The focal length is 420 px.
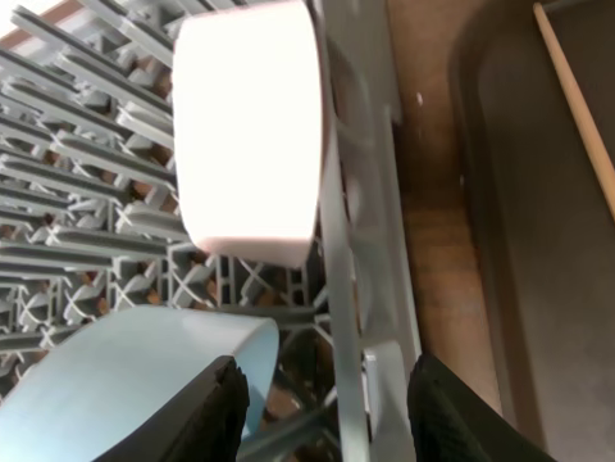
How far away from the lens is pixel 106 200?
31.7 cm

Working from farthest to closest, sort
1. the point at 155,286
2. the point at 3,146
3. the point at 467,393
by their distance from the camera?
the point at 3,146 > the point at 155,286 > the point at 467,393

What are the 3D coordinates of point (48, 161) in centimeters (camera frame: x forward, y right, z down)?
(37.9, -23.4, -6.3)

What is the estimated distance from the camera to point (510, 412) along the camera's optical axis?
19.0cm

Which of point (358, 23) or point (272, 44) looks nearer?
point (272, 44)

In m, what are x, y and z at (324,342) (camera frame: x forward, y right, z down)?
(0.230, 0.010, 0.061)

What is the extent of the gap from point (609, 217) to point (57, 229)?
0.889 feet

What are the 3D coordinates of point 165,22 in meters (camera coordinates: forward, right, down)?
(0.320, -0.108, -0.159)

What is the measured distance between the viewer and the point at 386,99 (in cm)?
21.8

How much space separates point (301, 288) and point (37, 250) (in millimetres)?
166

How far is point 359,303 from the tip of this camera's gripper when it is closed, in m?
0.052

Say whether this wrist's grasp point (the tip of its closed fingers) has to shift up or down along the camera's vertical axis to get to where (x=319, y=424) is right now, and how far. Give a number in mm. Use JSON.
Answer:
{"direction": "down", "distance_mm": 65}

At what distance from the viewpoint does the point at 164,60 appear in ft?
1.012

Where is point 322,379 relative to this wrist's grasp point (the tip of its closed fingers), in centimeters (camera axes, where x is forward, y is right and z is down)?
(13.2, 0.6, 4.7)

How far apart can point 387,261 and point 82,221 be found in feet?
0.824

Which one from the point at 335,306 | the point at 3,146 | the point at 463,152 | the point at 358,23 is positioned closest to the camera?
the point at 335,306

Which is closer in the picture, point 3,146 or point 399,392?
point 399,392

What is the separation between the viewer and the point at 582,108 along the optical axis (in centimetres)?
19.6

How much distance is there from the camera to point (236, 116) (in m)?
0.140

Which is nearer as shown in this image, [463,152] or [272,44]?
[272,44]

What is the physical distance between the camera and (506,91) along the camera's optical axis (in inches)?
8.54

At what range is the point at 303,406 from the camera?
0.222 metres

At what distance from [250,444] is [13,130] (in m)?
0.293

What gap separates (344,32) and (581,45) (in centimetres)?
12.6

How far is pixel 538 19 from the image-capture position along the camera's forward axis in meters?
0.214

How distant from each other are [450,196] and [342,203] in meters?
0.102

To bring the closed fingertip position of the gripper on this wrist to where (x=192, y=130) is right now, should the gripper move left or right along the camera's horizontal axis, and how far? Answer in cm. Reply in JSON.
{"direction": "left", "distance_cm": 4.1}
